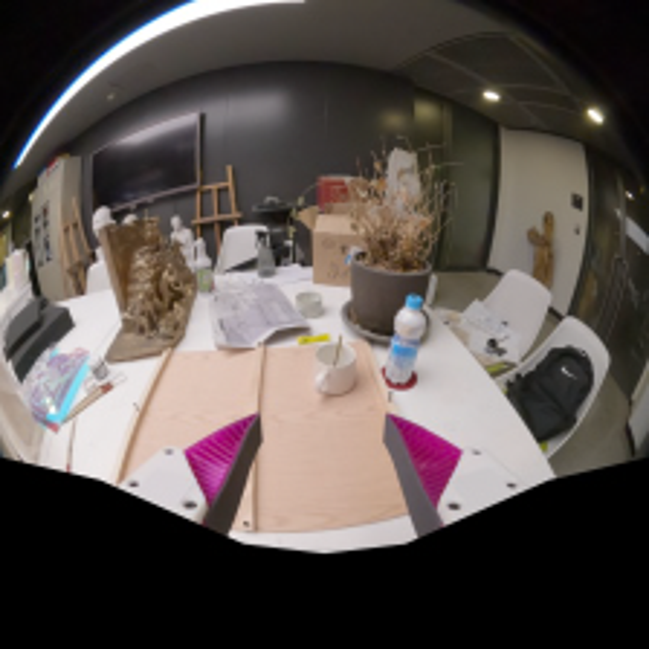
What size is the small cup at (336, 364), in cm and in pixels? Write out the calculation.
Physical size ≈ 10.8 cm
Edges: (336, 346), (336, 395)
Apparent size = 395 − 346 = 49 px
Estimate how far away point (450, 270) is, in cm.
351.7
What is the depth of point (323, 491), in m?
0.339
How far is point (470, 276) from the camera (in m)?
3.401
